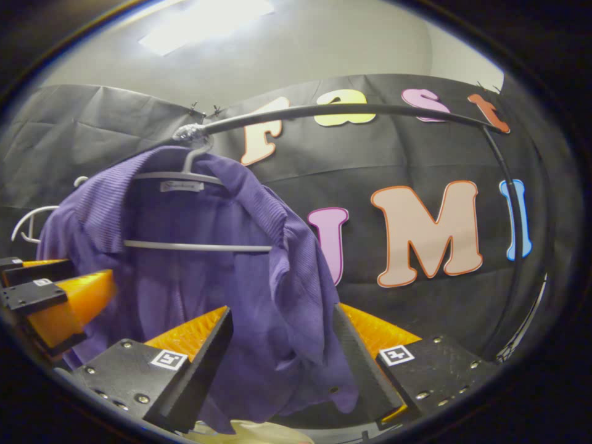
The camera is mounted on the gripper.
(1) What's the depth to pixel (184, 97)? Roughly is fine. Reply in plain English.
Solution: Approximately 103 cm.
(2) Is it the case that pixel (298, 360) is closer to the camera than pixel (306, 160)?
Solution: yes
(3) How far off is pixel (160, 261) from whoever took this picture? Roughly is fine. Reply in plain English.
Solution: 18 cm.
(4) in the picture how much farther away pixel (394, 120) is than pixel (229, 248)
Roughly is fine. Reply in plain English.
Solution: Close to 33 cm.
